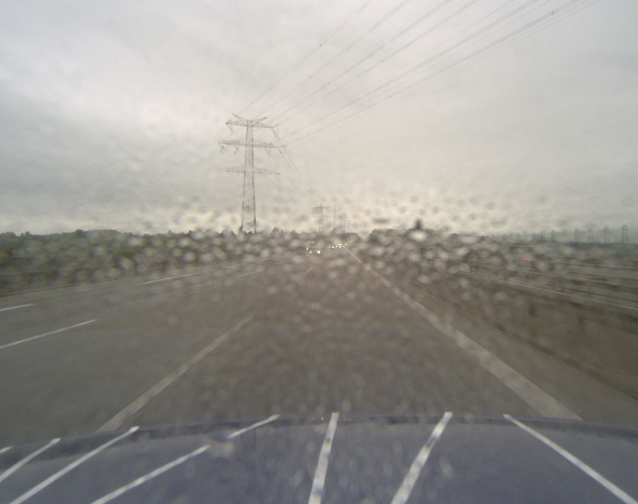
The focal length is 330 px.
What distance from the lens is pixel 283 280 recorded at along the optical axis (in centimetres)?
1698

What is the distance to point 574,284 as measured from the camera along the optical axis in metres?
8.50

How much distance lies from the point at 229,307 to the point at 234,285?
5965 millimetres

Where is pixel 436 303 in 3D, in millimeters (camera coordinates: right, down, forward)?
(3408, 1475, 9499)

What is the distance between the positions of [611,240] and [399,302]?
3235 centimetres

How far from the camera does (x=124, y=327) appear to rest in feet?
26.1

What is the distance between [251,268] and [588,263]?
2181 cm

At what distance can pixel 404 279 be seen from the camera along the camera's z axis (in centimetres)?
1608

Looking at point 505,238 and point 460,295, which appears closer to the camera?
point 460,295

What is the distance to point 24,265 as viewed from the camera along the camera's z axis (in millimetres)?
17125

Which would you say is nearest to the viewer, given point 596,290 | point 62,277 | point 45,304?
point 596,290

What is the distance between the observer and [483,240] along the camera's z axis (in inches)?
2289

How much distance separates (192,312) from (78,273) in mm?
13444

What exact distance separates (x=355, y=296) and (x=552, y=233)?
125 ft

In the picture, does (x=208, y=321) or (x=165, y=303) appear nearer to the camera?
(x=208, y=321)

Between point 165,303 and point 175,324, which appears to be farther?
point 165,303

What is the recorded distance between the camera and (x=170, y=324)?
798cm

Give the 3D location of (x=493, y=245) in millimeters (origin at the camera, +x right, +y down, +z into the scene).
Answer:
(29213, -1111, 54290)

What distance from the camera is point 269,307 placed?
969 cm

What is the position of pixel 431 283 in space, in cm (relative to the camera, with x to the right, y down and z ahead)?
(468, 130, 1365)

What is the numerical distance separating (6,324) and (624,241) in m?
40.2

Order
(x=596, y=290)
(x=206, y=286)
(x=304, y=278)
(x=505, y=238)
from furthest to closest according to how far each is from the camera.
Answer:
(x=505, y=238) → (x=304, y=278) → (x=206, y=286) → (x=596, y=290)

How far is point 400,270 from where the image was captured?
827 inches
